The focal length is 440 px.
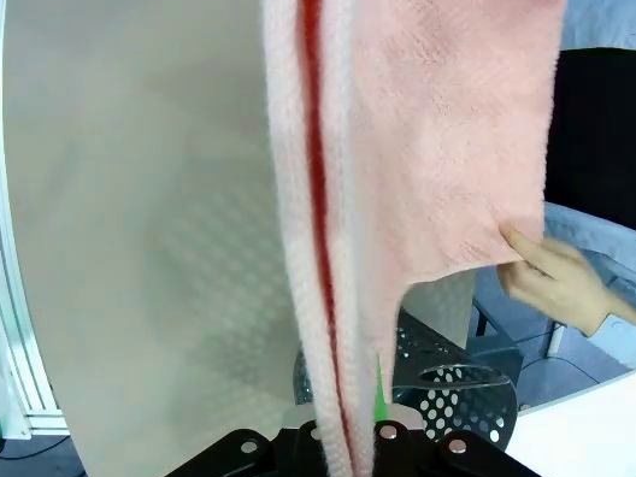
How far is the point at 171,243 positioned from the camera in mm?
475

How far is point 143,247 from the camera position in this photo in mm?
469

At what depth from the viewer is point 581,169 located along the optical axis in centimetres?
41.1

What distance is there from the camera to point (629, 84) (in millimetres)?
339

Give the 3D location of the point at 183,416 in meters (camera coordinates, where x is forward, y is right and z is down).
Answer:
(0.535, -0.183, 0.237)

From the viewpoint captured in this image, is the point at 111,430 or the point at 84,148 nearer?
the point at 84,148

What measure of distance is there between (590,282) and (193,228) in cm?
42.6

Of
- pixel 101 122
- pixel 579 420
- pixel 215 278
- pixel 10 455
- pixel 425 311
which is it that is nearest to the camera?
pixel 101 122

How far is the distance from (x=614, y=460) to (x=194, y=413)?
1115 millimetres

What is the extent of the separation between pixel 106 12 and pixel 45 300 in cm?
33.8

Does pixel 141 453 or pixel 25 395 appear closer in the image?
pixel 141 453

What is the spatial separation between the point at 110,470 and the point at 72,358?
0.649ft

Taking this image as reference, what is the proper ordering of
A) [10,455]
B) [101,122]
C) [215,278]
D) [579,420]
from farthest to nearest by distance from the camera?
[10,455]
[579,420]
[215,278]
[101,122]

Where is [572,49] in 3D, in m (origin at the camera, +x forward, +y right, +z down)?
(0.395, 0.279, -0.213)

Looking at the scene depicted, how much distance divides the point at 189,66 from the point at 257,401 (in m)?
0.424

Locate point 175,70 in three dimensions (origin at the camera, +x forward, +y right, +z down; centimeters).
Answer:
(42.7, -15.3, -18.0)

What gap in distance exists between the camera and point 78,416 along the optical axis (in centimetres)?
50.0

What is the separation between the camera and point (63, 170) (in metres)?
0.424

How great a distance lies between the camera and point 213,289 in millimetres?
501

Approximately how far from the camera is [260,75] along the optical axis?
0.450 metres

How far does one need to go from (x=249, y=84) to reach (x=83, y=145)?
194 millimetres

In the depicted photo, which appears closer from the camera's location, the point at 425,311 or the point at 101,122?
the point at 101,122

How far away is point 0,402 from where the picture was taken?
0.572 meters
